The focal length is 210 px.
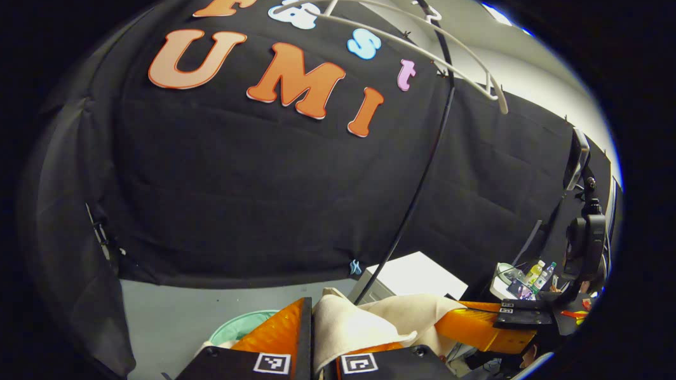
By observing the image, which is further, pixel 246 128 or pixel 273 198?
pixel 273 198

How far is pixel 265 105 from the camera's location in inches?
25.84

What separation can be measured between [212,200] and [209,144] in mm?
250

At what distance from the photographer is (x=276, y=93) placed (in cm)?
65.4

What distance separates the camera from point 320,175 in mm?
897

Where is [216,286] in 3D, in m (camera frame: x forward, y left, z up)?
(0.795, 0.614, -0.556)

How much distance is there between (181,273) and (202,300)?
18.9 centimetres

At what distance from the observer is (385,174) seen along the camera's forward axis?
1113 millimetres

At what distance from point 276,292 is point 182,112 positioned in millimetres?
1080

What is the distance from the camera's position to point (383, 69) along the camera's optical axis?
817 mm

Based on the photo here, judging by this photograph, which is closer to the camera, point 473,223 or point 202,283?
point 202,283

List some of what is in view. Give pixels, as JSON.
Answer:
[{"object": "cream garment", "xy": [356, 325]}]

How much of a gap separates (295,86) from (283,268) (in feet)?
3.307

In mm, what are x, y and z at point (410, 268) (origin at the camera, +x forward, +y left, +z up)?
(812, -337, -389)

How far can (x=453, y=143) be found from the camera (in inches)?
46.61

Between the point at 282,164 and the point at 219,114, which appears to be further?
the point at 282,164

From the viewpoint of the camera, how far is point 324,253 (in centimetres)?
112.3

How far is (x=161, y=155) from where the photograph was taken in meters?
0.512
